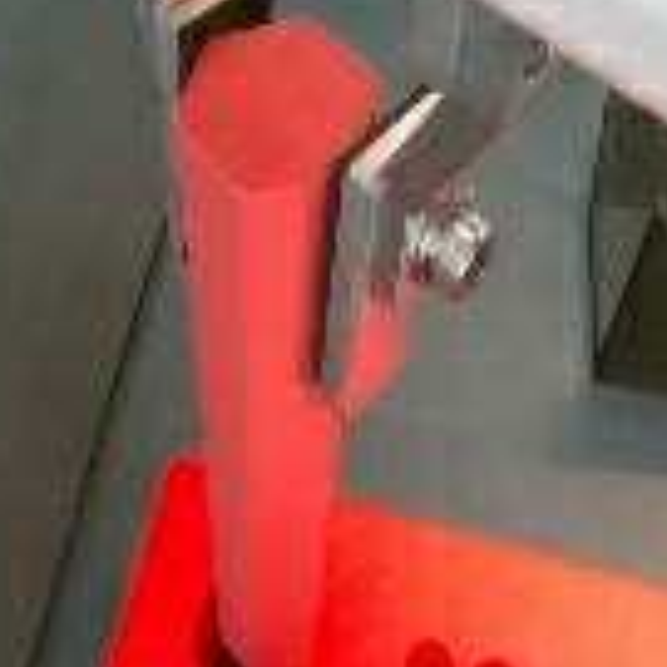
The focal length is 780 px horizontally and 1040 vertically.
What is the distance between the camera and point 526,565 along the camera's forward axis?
255 millimetres

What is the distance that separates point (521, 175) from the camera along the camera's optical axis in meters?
0.418

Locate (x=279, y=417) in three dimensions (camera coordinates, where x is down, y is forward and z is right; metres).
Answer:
(0.012, 0.147, -0.010)

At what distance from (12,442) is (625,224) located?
11.41 inches

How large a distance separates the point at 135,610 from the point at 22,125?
0.178m

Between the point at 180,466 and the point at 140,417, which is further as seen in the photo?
the point at 140,417

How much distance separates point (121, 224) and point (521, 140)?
0.211m

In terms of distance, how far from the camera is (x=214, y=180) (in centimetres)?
11.7

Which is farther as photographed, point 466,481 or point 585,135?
point 585,135

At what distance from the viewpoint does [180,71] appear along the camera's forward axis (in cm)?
12.8

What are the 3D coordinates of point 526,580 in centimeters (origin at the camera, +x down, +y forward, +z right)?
(6.0, 25.3, 6.1)

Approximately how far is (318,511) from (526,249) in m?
0.246

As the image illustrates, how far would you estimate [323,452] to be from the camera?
0.528 ft

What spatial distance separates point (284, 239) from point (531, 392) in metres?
0.253

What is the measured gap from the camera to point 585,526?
12.62 inches

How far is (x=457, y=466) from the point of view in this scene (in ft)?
1.088

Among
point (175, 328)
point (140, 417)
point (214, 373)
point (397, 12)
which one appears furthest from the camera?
point (397, 12)

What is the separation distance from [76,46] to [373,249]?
299mm

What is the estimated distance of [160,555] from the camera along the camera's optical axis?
0.827 feet

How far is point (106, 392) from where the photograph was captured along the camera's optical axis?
334 millimetres

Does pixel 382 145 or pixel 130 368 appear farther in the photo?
pixel 130 368

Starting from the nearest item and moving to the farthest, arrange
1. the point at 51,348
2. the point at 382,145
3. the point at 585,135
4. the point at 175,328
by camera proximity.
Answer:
the point at 382,145 < the point at 51,348 < the point at 175,328 < the point at 585,135

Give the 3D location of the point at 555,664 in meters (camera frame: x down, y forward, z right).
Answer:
(0.076, 0.240, 0.068)
